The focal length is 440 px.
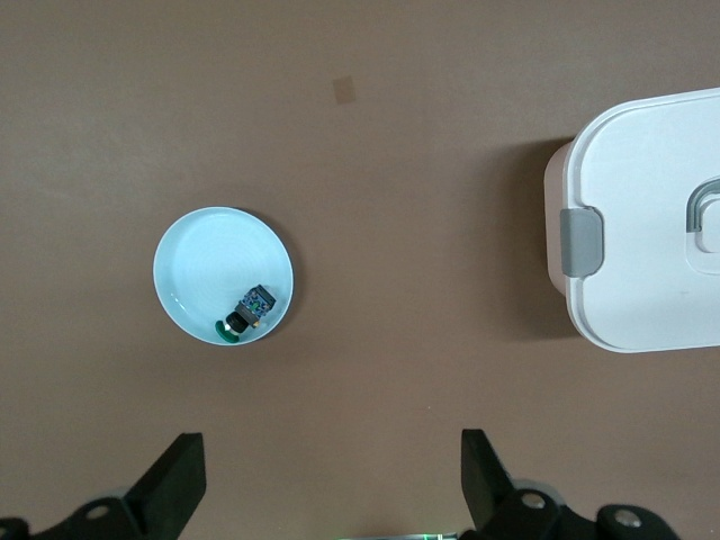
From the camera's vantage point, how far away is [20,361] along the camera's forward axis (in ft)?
2.053

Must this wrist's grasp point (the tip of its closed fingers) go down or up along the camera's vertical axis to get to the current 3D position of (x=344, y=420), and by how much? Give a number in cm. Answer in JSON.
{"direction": "down", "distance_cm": 14.6}

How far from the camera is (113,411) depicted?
0.637 metres

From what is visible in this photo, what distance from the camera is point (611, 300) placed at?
416 millimetres

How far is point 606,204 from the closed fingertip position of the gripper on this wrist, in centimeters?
35.3

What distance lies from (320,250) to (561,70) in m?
0.365

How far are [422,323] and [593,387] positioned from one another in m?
0.254

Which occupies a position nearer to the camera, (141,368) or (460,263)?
(460,263)

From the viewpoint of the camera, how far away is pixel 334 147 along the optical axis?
0.544m

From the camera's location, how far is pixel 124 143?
1.817 ft

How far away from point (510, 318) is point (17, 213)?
0.675m

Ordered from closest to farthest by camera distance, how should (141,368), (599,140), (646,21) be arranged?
(599,140), (646,21), (141,368)

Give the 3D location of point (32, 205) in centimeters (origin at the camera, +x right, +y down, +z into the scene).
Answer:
(-44.2, -9.3, 57.6)

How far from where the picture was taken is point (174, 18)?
20.46 inches

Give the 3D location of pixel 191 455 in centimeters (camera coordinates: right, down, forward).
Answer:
(-5.5, 5.8, 13.8)

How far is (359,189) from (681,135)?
13.14 inches

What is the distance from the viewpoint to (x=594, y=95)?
518 mm

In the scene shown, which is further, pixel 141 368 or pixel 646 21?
pixel 141 368

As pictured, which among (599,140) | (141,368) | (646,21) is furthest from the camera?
(141,368)

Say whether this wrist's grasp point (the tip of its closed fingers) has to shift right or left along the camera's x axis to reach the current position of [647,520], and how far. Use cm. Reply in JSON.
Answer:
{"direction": "right", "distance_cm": 7.1}

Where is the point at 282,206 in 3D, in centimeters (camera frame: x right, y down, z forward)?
(-10.4, -8.8, 56.2)

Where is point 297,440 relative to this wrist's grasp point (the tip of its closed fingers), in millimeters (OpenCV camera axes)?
(-86, 179, 469)

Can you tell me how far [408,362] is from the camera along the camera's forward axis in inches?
23.65

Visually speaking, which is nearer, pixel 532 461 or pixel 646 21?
pixel 646 21

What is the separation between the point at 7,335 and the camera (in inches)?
24.33

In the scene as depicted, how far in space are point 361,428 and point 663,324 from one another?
397 millimetres

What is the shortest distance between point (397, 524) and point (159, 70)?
2.336ft
